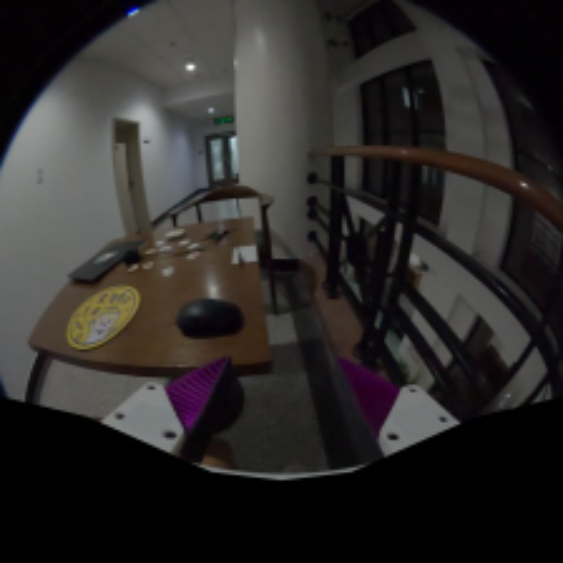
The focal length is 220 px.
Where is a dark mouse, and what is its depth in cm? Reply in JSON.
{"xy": [212, 317], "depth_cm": 32.4}
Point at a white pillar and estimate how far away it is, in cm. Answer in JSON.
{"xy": [272, 114], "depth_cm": 128.3}
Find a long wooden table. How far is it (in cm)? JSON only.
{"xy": [152, 322], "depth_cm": 34.6}
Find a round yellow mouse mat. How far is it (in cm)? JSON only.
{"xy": [104, 315], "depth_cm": 35.2}
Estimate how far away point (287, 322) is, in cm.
147.0
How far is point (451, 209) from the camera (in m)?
2.39
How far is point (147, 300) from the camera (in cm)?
40.5
